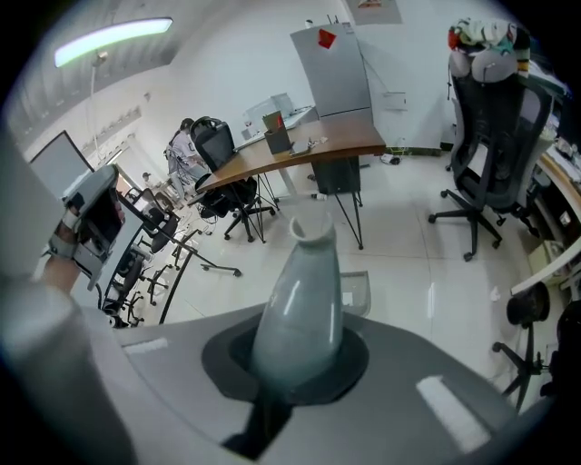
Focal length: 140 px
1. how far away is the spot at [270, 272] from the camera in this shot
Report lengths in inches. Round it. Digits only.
43
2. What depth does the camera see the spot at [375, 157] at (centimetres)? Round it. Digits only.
156
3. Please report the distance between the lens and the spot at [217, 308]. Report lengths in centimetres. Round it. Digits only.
104
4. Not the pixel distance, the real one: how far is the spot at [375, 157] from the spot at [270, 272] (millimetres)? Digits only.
1948
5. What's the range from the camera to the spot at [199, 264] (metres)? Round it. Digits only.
1.48
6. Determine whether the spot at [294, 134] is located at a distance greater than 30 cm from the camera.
yes
